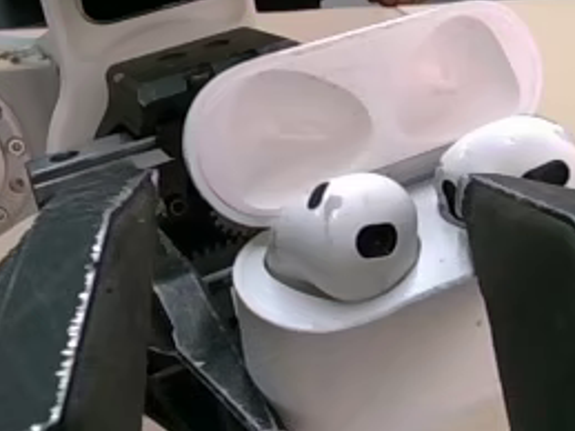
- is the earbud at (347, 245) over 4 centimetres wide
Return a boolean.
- false
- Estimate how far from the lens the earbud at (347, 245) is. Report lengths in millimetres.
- 108 millimetres
